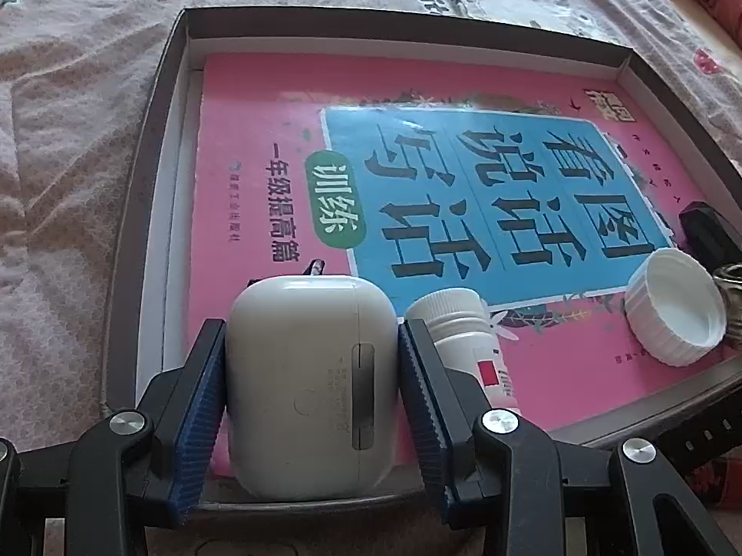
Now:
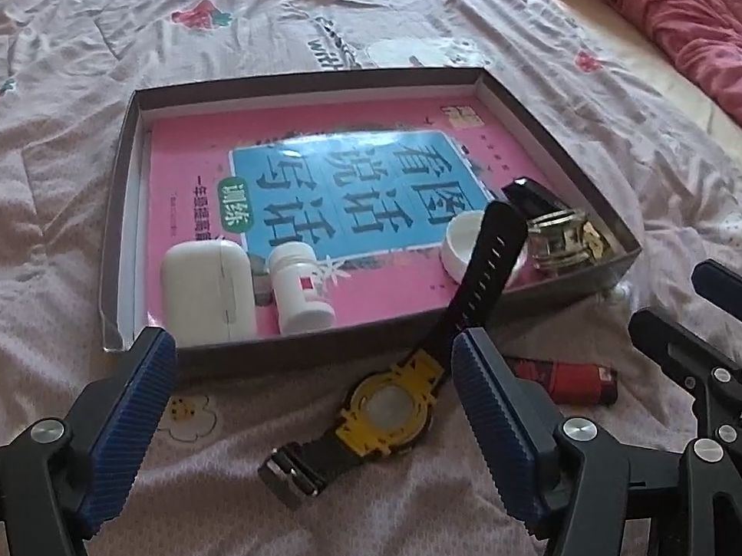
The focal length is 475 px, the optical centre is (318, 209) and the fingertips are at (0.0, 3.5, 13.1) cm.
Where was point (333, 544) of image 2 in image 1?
out of view
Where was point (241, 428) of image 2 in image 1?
out of view
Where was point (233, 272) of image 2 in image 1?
[376, 348]
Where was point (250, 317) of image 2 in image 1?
[392, 433]
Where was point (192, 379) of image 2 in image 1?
[272, 524]
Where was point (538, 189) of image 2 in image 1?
[724, 223]
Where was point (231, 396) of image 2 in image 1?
[333, 545]
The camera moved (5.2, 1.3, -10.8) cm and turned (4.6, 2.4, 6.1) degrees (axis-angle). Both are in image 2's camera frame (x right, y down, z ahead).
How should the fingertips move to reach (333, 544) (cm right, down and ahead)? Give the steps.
Match in image 1: out of view, so can't triangulate
Depth by eye ≈ 16.4 cm
Right of the camera ≈ 0.6 cm
Down from the camera ≈ 14.2 cm
From the fingertips = (right, down, depth) - fingertips = (0.6, 14.2, 16.4) - (0.0, 3.5, 13.1) = (0.6, 10.7, 3.3) cm
Would the fingertips close on that exact spot? no
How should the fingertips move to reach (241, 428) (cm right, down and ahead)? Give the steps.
Match in image 1: out of view, so can't triangulate
Depth by eye ≈ 20.0 cm
Right of the camera ≈ -3.6 cm
Down from the camera ≈ 10.1 cm
From the fingertips = (right, down, depth) - fingertips = (-3.6, 10.1, 20.0) - (0.0, 3.5, 13.1) = (-3.6, 6.6, 6.9) cm
Would the fingertips close on that exact spot? no
